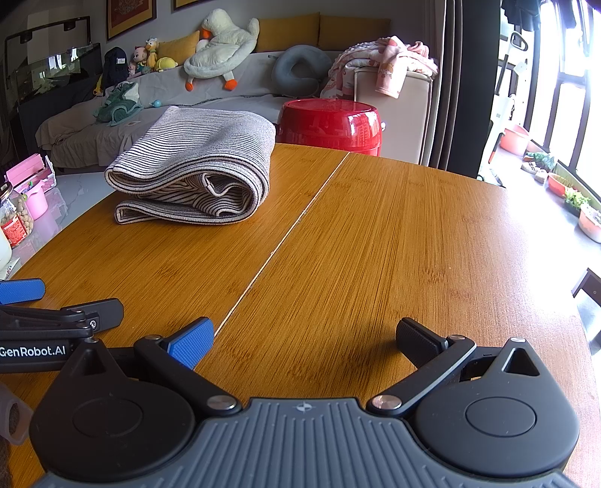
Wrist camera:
whats closer to the camera the sofa located at <188, 98> or the red stool located at <331, 126>
The red stool.
Who's farther from the camera here, pixel <71, 346> or pixel <492, 209>?
Pixel <492, 209>.
From where the camera stands, is pixel <458, 177> or pixel <480, 154> closer?
Pixel <458, 177>.
is pixel <469, 42> behind pixel <159, 277> depth-wise
(Y/N)
Y.
Please report the distance between the lens and pixel <90, 196>.
Roughly 0.584 meters.
Please determine how far apart the red stool located at <331, 126> and the sofa located at <188, 98> are.
Roughly 1.427 meters.
